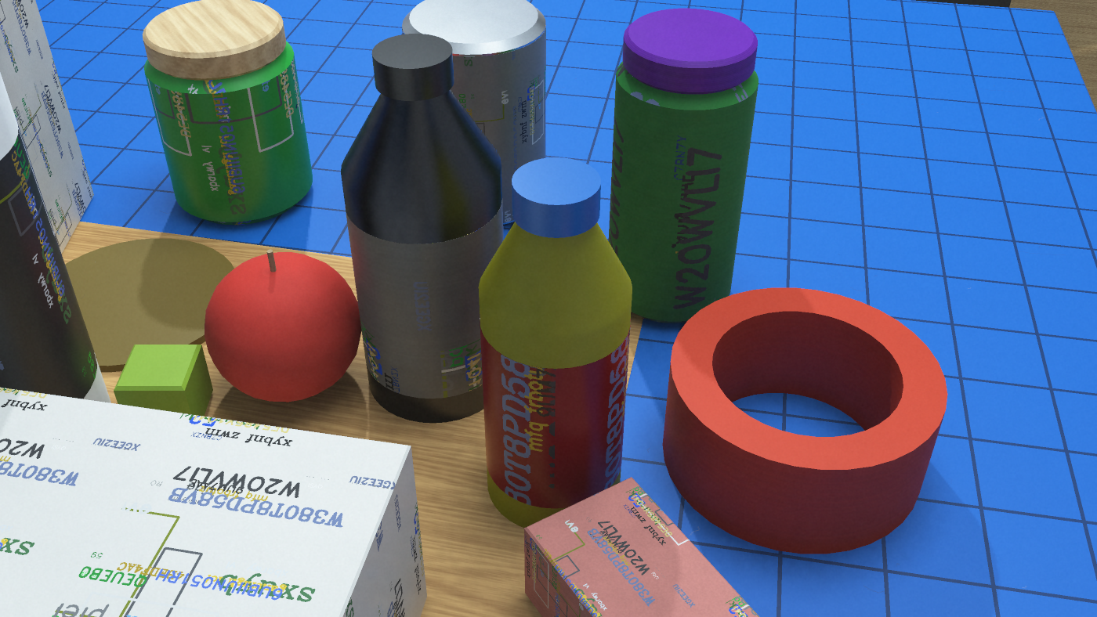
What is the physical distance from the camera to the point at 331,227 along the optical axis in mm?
609

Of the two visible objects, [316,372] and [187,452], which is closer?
[187,452]

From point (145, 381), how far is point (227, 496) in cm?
14.1

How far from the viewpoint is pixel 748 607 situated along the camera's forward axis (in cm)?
36.6

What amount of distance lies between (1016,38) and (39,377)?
27.29 inches

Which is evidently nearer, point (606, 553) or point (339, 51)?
point (606, 553)

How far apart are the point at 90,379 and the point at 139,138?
0.281 metres

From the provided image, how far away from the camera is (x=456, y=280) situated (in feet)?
1.453

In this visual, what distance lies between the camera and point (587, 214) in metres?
0.365

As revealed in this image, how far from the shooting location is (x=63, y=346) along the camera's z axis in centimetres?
42.4

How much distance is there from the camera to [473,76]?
54.6cm

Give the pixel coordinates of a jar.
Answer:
(681,157)

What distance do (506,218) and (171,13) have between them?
207mm

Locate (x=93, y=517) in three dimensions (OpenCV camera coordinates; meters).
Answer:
(-0.140, 0.065, 0.339)

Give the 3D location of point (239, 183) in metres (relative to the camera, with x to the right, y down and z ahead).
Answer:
(-0.165, -0.067, 0.588)

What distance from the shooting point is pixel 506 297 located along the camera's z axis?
1.245 feet

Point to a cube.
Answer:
[166, 379]

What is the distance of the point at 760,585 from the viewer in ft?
1.381
